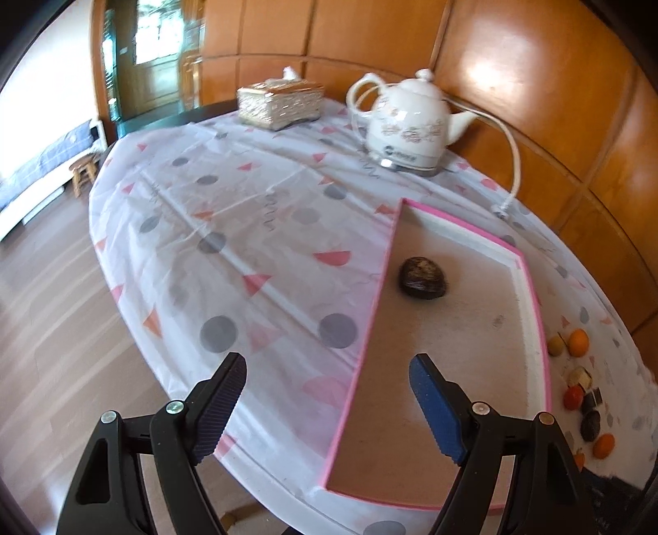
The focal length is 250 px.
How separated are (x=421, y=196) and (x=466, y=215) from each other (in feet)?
0.231

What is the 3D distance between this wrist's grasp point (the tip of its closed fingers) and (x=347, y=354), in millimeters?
59

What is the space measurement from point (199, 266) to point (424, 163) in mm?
388

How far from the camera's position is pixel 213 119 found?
19.10 inches

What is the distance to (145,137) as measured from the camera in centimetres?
36.4

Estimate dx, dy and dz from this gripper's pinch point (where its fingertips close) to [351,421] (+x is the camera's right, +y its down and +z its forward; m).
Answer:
(0.017, 0.056, 0.023)

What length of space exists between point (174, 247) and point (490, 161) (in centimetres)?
56.1

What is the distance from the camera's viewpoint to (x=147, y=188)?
0.922ft

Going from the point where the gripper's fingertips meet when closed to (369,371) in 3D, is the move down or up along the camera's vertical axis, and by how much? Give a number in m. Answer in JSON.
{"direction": "down", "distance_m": 0.027}

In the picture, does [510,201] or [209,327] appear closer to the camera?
[209,327]

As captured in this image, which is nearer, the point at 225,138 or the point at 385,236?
the point at 385,236

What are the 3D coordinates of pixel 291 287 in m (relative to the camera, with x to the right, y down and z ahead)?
(-0.030, 0.000, 0.215)

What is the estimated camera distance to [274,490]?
0.132 meters

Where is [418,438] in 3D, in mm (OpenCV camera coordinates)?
(65, 108, 150)

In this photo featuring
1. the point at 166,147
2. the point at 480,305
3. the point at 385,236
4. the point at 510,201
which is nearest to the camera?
the point at 480,305

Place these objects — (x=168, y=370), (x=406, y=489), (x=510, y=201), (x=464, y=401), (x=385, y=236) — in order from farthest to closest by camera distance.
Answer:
1. (x=510, y=201)
2. (x=385, y=236)
3. (x=168, y=370)
4. (x=406, y=489)
5. (x=464, y=401)

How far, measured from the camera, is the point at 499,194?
393mm

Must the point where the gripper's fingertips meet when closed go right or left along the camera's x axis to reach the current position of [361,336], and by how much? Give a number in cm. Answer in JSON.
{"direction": "right", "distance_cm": 2.7}

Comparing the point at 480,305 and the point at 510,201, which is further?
the point at 510,201

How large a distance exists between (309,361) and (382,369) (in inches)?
2.15

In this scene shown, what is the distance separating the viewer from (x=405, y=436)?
0.150 metres

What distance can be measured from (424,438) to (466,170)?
1.586 feet

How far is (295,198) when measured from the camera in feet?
0.975

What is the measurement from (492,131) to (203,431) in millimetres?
584

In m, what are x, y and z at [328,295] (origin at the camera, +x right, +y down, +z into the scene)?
(0.001, 0.007, 0.215)

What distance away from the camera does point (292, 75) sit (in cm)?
41.0

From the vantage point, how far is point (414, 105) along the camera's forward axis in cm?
30.9
